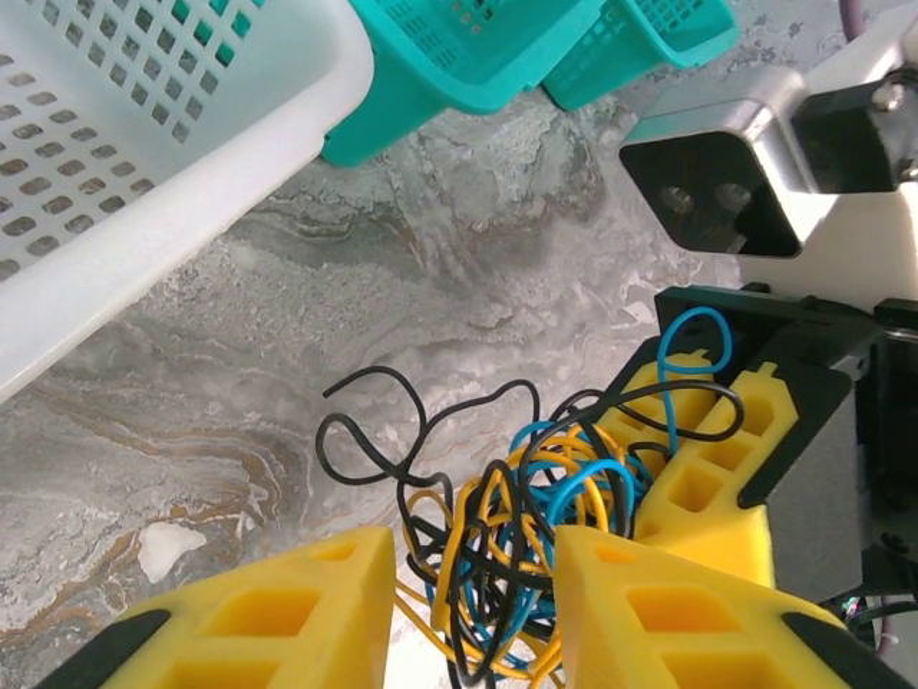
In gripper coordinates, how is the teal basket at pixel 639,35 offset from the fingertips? Right: 12.0 centimetres; up: 10.0 centimetres; forward: 39.7 centimetres.
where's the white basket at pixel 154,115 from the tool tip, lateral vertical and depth Left: 13.4 centimetres; up: 5.8 centimetres; forward: 18.2 centimetres.
